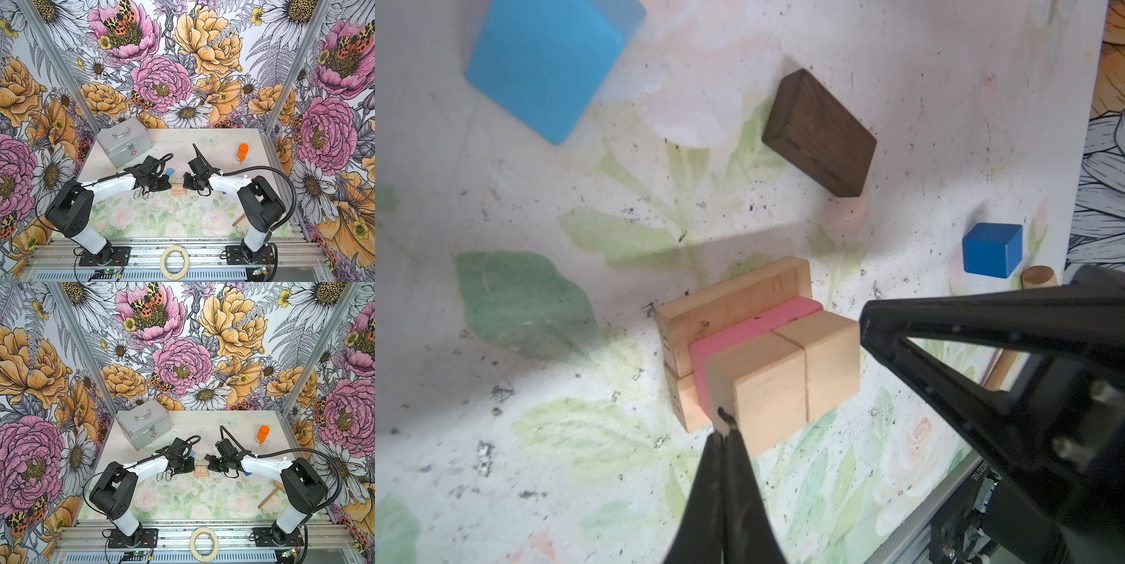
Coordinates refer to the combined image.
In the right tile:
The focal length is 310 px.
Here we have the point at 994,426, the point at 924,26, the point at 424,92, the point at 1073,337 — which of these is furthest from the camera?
the point at 924,26

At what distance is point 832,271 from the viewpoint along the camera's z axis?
188 millimetres

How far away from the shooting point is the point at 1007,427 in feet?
0.412

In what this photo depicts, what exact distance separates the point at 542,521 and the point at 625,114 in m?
0.145

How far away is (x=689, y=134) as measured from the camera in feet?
0.404

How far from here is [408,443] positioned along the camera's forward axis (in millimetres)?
89

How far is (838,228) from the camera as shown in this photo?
185mm

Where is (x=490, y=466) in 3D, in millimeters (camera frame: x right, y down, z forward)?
(-89, 59, 103)

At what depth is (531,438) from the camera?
0.109 m

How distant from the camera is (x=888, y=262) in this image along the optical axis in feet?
0.719

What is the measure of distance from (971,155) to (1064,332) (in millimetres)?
210

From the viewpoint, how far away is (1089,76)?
1.280ft

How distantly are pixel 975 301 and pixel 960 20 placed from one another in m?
0.206

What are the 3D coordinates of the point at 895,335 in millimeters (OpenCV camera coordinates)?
(57, 19, 130)

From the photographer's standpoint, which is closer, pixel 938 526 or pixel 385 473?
pixel 385 473

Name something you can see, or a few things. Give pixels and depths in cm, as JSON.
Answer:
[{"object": "top tan cubes", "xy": [781, 376], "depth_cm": 10.7}, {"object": "pink bar", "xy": [754, 329], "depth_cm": 12.8}]

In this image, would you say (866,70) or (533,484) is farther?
(866,70)

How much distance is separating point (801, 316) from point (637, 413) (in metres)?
0.078
